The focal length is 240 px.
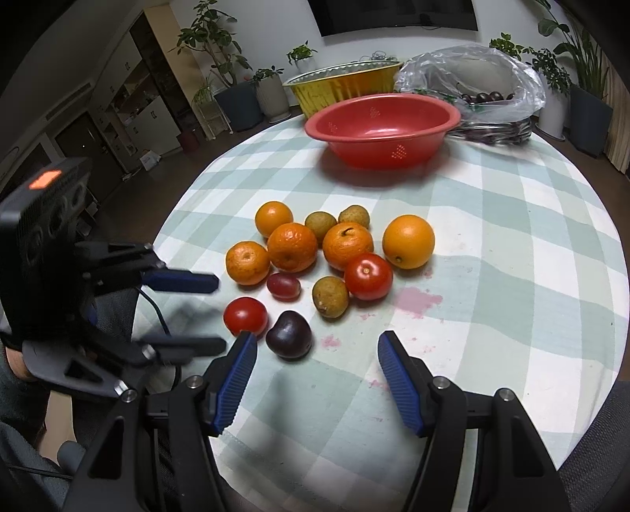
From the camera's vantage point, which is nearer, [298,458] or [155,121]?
[298,458]

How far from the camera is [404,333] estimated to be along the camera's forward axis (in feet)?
0.466

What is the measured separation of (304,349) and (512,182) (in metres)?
0.274

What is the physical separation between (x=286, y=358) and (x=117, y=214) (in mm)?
3447

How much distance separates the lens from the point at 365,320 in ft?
0.508

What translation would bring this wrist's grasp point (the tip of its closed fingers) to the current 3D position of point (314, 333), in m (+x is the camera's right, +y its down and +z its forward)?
(-0.002, 0.004, 0.031)

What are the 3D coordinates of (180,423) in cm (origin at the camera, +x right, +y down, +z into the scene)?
(-4.1, 4.5, 5.4)

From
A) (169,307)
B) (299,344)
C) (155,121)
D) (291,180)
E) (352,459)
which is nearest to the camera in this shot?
(352,459)

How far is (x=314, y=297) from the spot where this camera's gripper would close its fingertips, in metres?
0.035

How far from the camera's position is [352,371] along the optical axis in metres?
0.137

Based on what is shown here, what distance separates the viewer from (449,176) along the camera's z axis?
21.7 centimetres

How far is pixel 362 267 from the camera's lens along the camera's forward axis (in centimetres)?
14.6

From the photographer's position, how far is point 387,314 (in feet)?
0.504

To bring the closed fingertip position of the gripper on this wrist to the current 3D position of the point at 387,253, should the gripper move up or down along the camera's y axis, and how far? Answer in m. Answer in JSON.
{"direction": "up", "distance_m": 0.050}

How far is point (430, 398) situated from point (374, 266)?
0.088 metres

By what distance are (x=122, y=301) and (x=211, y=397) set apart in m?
0.243

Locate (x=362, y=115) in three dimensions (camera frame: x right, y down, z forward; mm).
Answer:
(71, -240, 306)

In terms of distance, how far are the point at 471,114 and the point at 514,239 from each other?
0.180m

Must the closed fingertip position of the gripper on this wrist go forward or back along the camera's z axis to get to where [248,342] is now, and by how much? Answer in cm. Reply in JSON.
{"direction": "back", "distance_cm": 2.1}

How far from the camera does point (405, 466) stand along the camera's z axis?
0.093 m

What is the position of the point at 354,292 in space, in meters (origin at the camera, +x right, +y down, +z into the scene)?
(0.024, 0.012, 0.150)

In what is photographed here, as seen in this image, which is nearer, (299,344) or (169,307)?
(299,344)

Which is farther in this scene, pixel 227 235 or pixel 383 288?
pixel 227 235

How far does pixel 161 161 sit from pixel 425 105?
4.147 m

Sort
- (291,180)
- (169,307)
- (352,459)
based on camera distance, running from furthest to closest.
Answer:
(291,180) → (169,307) → (352,459)

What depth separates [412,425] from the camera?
67 millimetres

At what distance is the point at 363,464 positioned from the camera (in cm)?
10.0
